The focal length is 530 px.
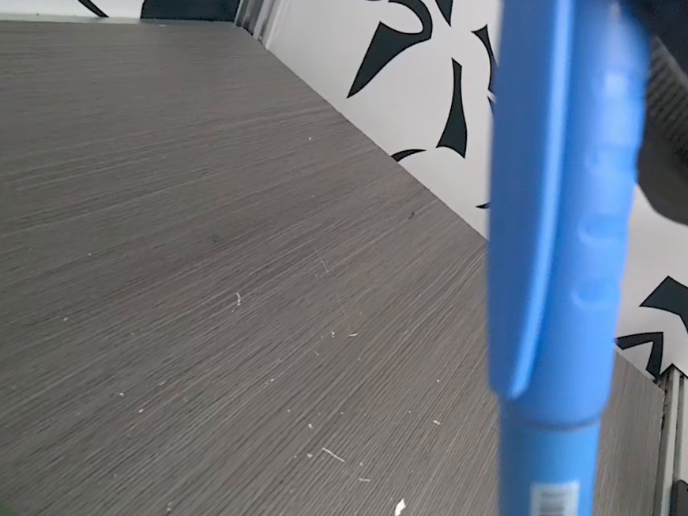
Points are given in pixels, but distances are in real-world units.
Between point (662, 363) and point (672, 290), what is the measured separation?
0.11 m

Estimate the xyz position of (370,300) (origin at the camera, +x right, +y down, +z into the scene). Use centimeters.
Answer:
(2.7, 3.6, 50.3)

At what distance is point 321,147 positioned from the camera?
660mm

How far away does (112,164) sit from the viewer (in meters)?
0.51

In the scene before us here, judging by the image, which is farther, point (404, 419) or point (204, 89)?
point (204, 89)

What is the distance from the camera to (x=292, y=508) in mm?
342

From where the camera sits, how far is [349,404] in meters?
0.41

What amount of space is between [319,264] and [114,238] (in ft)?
0.48

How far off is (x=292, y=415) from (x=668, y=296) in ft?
1.67

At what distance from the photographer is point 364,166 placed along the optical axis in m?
0.67

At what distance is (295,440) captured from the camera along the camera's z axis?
376mm

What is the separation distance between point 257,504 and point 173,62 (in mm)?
466

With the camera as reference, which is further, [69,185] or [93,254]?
[69,185]

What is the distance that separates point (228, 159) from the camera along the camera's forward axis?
57.4 centimetres

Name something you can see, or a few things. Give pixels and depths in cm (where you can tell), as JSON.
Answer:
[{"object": "blue cap", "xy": [570, 180]}, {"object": "blue pen", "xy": [550, 508], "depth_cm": 5.5}]

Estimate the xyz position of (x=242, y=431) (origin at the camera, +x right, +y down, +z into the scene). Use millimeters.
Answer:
(-59, 103, 370)

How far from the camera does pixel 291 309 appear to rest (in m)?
0.46

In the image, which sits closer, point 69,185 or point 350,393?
point 350,393
